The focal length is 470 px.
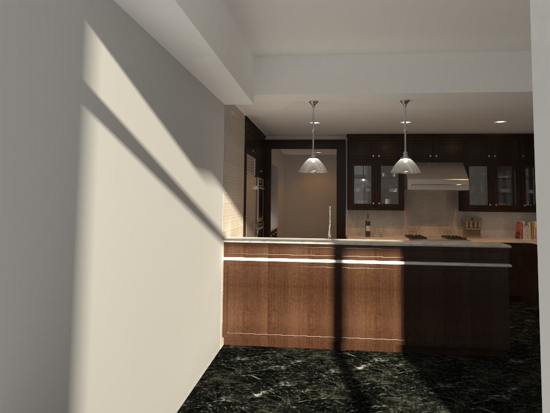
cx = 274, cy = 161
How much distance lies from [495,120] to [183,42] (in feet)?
16.0

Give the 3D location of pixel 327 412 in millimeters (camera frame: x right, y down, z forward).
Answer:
(379, 1795, 3393)

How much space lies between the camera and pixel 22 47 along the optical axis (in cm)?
163

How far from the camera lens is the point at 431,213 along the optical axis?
7935 mm

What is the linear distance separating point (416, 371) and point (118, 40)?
12.1 feet

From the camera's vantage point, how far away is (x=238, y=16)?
3.88m

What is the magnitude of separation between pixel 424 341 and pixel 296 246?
155 cm

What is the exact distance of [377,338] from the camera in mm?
4706

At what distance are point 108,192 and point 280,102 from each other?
327 cm

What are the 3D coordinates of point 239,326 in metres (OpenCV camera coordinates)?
(-0.37, 1.68, 4.86)

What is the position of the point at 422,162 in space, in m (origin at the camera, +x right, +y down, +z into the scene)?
(2.40, 0.02, 7.71)

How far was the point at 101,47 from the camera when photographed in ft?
7.26

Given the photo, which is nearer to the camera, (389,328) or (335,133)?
(389,328)

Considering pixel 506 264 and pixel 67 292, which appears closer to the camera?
pixel 67 292

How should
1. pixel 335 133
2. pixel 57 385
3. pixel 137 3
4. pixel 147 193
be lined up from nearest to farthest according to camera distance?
1. pixel 57 385
2. pixel 137 3
3. pixel 147 193
4. pixel 335 133

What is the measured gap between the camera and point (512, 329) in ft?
18.5

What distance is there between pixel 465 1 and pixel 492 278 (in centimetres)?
268

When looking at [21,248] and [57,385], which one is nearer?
[21,248]

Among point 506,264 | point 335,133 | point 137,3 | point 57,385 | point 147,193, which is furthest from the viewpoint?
point 335,133

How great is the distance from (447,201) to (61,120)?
23.5ft

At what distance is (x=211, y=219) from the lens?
4.41m

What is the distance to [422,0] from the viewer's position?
11.5 ft

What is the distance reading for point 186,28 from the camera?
107 inches
